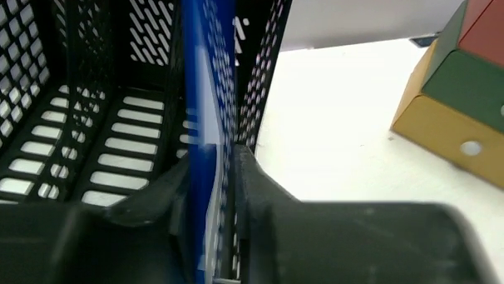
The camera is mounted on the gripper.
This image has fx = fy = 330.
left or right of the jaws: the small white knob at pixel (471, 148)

right

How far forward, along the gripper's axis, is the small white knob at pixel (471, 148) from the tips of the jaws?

6.2 in

